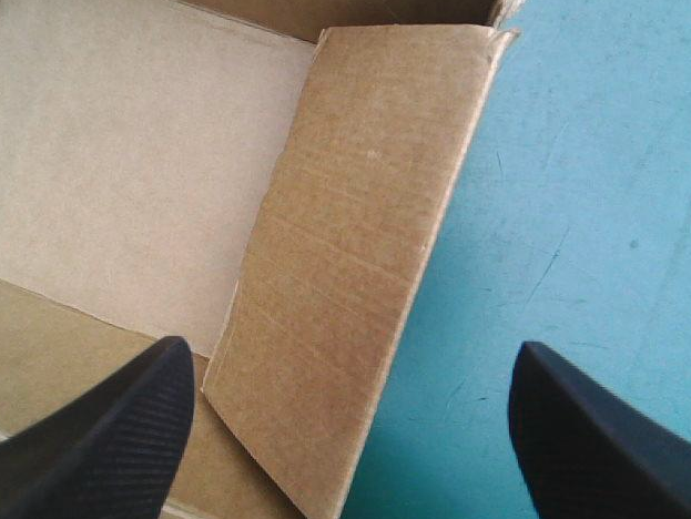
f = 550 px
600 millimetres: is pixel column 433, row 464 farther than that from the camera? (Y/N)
N

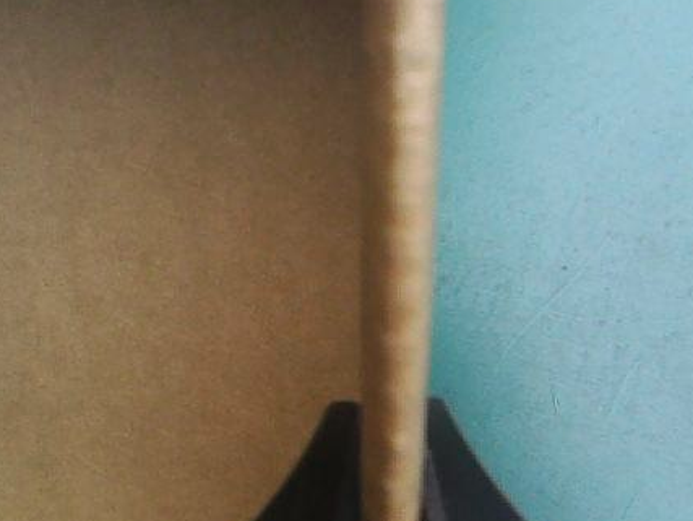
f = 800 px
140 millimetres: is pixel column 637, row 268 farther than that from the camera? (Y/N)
Y

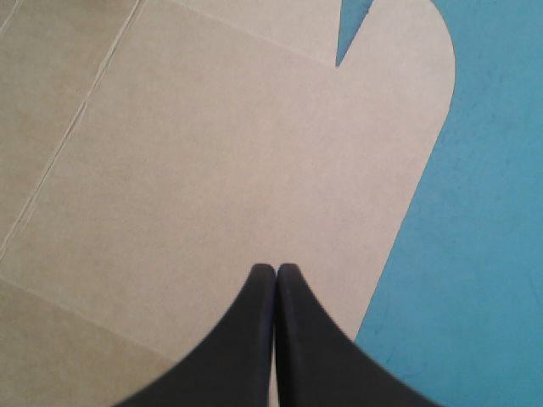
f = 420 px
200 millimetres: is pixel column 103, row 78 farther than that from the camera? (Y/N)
Y

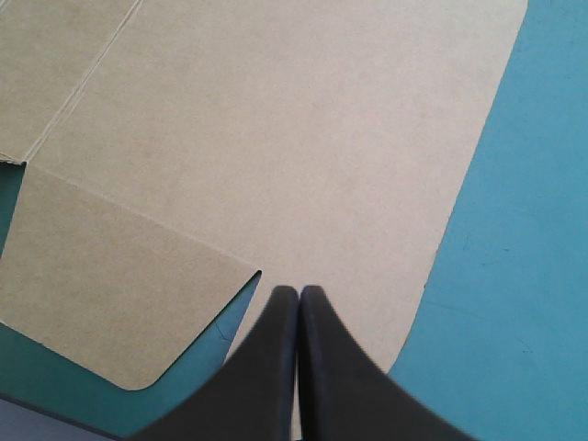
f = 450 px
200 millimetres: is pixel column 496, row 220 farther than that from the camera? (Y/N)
Y

